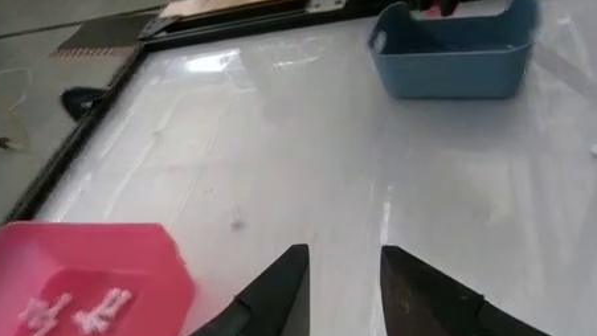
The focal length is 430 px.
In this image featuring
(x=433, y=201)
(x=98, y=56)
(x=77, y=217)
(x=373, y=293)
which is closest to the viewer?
(x=373, y=293)

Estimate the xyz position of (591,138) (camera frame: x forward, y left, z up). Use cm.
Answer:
(35.2, -24.5, 2.5)

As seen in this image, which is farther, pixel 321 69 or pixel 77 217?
pixel 321 69

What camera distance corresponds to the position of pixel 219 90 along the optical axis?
0.567m

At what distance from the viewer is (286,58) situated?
22.53 inches

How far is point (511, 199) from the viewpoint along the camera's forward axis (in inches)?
13.13

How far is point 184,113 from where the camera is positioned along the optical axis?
55.2 centimetres

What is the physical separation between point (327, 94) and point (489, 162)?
200 millimetres

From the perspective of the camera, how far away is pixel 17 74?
10.153 ft

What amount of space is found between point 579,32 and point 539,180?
0.215 metres

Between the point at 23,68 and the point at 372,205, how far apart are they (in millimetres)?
3536

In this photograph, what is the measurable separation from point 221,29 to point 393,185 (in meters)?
0.410

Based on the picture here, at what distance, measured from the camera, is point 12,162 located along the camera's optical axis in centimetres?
229.5

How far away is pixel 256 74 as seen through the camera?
567 mm

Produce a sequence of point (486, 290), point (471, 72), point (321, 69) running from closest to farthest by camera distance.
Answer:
point (486, 290), point (471, 72), point (321, 69)

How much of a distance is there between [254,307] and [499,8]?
21.69 inches

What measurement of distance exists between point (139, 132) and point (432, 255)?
0.395m

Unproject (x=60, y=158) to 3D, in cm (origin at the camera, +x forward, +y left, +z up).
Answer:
(53.5, 29.5, 1.2)

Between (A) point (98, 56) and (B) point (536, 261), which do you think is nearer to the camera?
(B) point (536, 261)

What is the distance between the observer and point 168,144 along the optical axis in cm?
51.3

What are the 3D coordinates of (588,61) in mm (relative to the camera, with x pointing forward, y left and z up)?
(415, -283, 104)

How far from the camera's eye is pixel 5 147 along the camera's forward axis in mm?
2419

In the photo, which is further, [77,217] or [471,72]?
[77,217]
